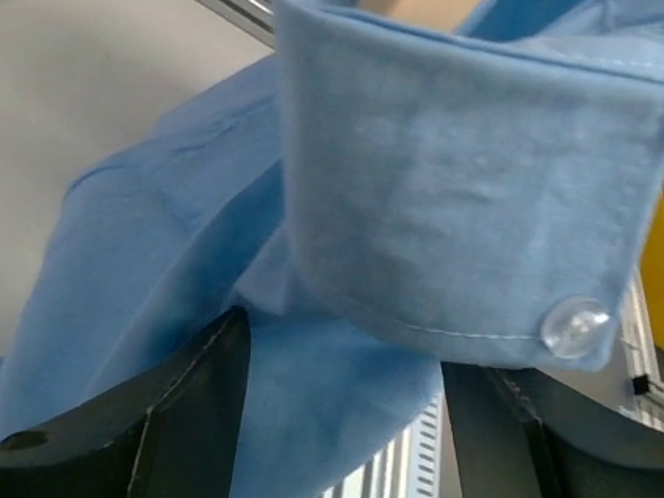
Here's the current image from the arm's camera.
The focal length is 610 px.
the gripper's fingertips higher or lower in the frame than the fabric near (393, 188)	Lower.
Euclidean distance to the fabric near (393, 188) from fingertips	5.8 cm.
